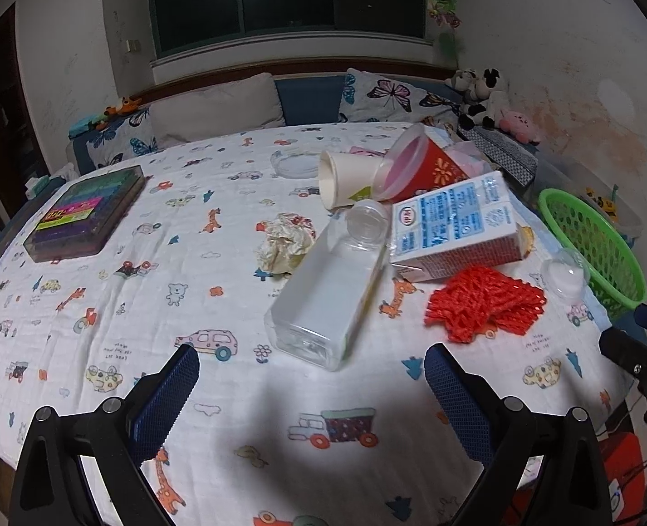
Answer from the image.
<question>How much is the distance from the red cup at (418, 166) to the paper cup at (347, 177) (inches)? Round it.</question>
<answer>4</answer>
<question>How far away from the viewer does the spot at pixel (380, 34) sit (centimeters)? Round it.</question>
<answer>149</answer>
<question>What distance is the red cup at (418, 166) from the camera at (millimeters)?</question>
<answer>222</answer>
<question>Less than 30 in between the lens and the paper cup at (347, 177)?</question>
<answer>Yep.</answer>
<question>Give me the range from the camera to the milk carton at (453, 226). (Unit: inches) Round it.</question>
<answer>8</answer>
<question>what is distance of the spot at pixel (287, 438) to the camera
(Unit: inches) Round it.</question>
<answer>6</answer>
